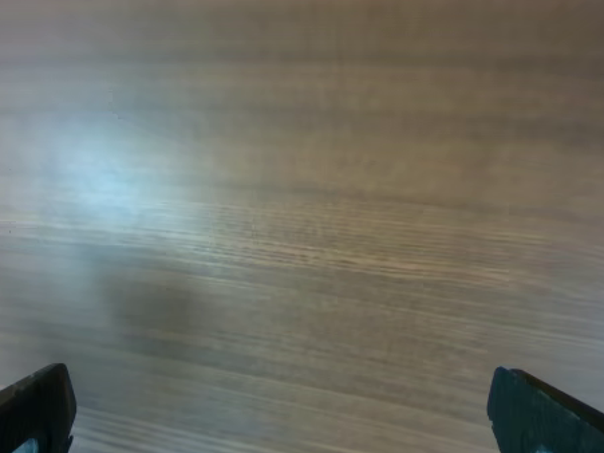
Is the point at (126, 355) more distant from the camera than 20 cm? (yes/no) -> Yes.
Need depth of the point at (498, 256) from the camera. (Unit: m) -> 0.289 m.
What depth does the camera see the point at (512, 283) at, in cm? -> 28.6 cm.
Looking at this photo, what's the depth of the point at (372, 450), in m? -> 0.285 m.
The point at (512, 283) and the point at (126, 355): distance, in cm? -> 27.8 cm.
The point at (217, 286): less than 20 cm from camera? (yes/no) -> No.
